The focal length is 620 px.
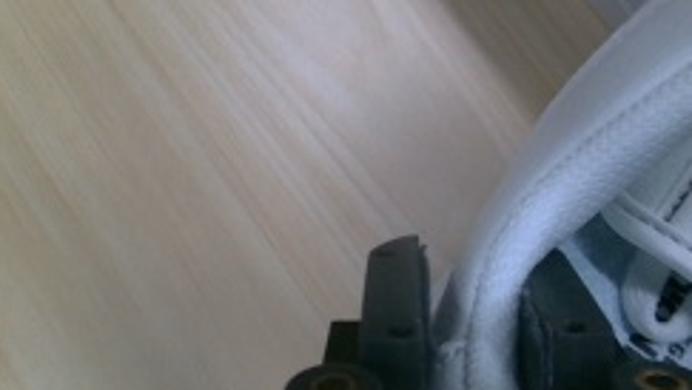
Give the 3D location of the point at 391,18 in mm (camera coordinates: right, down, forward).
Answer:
(16, -57, 207)

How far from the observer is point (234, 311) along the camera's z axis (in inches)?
7.34

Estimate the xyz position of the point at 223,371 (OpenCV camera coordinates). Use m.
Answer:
(-0.035, 0.052, 0.182)

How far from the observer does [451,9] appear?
0.676 ft

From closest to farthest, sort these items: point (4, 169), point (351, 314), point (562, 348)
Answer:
point (562, 348) < point (351, 314) < point (4, 169)

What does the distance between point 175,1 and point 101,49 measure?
0.094 ft

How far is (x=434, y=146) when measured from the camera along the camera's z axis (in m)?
0.194

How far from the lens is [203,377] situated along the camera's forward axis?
0.597ft

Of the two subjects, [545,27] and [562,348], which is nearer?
[562,348]

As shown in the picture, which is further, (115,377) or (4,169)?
(4,169)

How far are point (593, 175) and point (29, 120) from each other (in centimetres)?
18.3

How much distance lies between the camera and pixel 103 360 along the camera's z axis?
0.186 metres

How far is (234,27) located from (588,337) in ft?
0.551

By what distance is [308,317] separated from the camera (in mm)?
184

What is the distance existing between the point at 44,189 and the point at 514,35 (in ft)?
0.513

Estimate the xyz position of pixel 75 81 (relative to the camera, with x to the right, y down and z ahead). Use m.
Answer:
(-0.086, -0.036, 0.211)

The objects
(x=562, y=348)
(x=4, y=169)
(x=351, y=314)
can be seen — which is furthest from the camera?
(x=4, y=169)

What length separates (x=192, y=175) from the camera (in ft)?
0.653

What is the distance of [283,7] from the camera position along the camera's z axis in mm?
212

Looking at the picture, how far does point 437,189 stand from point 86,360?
116 mm

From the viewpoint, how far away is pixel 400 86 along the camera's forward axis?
20.1cm

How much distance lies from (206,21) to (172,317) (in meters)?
0.096

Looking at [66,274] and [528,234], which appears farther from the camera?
[66,274]
